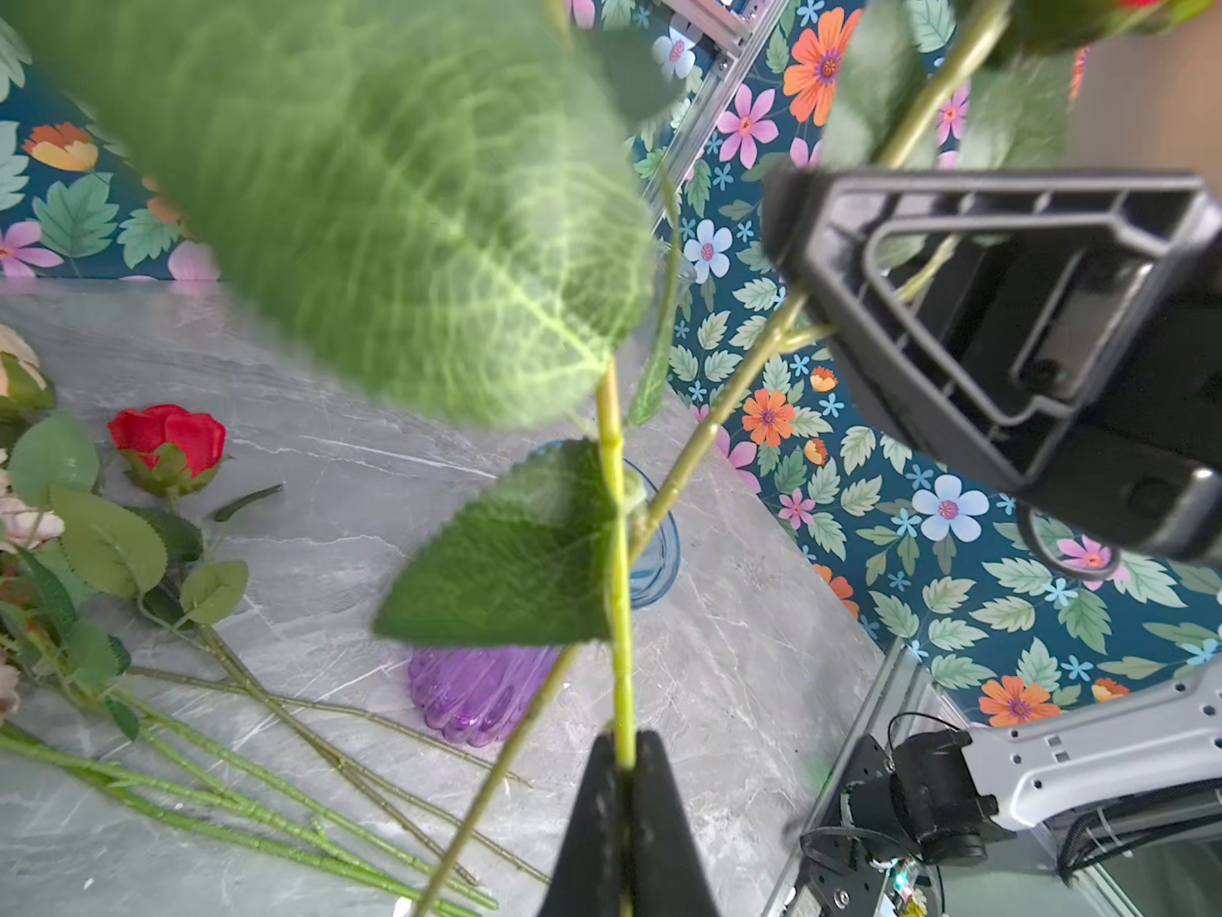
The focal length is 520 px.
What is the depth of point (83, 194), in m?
0.42
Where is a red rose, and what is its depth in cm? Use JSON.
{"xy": [161, 425], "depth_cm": 35.5}
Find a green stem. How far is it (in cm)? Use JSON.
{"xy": [146, 672], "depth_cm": 31.2}
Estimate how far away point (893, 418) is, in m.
0.13
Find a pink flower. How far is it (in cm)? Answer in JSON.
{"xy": [746, 126], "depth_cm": 75.5}
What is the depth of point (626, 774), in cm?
7.9
